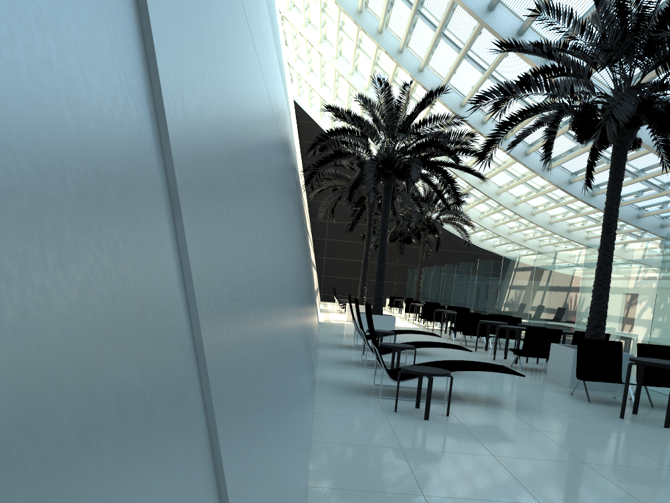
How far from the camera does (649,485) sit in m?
4.44

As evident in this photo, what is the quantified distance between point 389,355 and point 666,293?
5079 millimetres

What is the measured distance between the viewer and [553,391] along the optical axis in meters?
8.93

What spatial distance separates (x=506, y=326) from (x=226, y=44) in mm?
10910

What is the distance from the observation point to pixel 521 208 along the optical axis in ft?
91.9

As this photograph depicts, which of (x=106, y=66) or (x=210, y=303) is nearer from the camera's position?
(x=106, y=66)

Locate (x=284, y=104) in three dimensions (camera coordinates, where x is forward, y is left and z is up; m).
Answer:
(12.58, 1.03, 2.92)

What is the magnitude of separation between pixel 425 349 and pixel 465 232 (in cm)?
1653

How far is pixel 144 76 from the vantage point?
1.28 meters

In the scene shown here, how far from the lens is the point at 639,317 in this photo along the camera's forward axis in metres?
10.8

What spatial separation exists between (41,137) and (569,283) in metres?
14.7

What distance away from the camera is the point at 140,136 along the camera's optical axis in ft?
3.85

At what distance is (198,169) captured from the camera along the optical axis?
1617 mm

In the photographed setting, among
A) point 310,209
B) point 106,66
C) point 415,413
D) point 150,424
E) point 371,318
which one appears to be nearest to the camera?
point 150,424

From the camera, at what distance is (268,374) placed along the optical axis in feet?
8.20

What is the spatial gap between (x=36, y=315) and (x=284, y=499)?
202cm

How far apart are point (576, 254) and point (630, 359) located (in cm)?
714

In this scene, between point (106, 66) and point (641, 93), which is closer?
point (106, 66)

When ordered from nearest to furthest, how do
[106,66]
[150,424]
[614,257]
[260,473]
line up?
[150,424]
[106,66]
[260,473]
[614,257]

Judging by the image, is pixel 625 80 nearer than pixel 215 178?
No

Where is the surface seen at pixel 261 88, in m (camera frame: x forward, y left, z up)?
(5.15, 0.61, 1.32)

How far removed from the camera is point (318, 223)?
133 feet

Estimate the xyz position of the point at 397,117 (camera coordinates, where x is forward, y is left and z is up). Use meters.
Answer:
(15.29, -1.54, 3.24)
